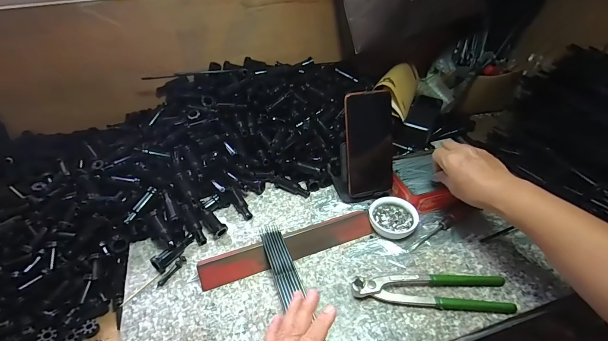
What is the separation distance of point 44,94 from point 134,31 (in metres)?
0.254

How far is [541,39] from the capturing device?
777 mm

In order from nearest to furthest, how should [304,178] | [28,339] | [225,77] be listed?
1. [28,339]
2. [304,178]
3. [225,77]

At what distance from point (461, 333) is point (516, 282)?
11.9 centimetres

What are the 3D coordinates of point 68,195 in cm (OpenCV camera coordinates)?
(-35.7, 3.8, 47.6)

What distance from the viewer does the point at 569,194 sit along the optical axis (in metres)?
0.546

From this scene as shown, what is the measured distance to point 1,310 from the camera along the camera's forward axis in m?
0.381

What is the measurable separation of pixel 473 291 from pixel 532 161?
32.4 centimetres

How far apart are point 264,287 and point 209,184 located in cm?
21.8

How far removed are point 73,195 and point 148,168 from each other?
0.111 metres

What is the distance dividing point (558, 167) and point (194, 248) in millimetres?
628

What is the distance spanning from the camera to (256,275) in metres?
0.443

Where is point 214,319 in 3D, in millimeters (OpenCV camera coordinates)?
(-114, 188, 397)

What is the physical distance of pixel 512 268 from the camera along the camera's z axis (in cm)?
45.1

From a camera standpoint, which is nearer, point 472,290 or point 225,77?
point 472,290

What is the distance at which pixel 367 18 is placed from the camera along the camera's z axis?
2.030ft

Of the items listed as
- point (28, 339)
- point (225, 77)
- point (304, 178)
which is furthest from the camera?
point (225, 77)

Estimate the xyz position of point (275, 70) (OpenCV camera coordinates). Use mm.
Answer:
(-63, -219, 694)

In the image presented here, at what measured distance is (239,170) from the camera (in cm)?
57.0

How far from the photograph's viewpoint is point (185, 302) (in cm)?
41.5

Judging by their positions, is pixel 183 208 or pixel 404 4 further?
pixel 404 4

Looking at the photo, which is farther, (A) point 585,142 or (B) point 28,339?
(A) point 585,142

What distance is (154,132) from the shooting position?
0.614 m
